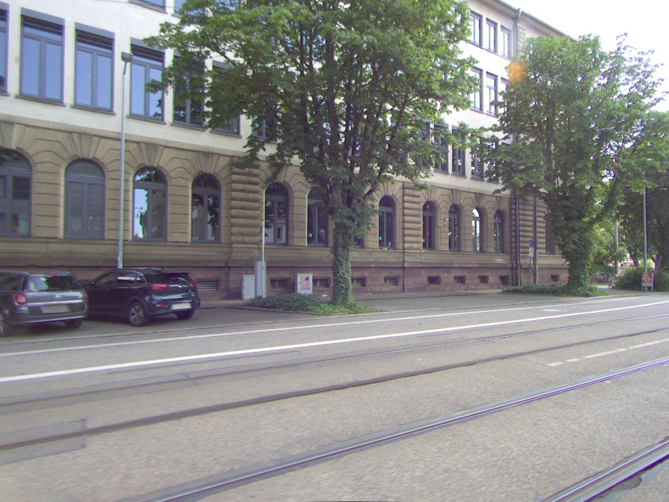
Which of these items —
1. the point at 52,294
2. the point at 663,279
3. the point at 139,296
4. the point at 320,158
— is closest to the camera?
the point at 52,294

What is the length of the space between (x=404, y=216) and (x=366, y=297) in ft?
20.8

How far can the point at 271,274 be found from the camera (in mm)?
19560

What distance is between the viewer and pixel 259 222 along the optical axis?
19.5 m

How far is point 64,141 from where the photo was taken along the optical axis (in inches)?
620

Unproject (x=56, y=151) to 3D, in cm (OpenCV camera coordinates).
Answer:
(-1016, -349, 1565)

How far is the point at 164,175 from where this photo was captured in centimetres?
1763

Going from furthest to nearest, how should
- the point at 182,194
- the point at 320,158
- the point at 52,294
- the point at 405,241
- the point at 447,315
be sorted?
the point at 405,241 > the point at 182,194 > the point at 320,158 > the point at 447,315 > the point at 52,294

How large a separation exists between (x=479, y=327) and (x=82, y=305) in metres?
10.0

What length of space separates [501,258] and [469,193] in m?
5.21

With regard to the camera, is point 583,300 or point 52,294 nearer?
point 52,294

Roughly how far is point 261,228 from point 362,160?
506 cm

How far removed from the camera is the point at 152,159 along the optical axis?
17.2m

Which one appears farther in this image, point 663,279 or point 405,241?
point 663,279

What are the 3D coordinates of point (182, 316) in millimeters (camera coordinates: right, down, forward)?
(-4613, 1902, 12766)

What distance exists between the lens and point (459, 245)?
87.5ft

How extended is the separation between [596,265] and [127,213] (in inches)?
1661

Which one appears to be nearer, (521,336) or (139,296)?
(521,336)

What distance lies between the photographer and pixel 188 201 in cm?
1807

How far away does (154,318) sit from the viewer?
12.8 metres

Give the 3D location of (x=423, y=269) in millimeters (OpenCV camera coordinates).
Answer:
(5343, 1050, 24424)

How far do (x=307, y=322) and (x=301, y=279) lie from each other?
8352 millimetres

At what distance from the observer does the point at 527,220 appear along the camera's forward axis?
29489 millimetres
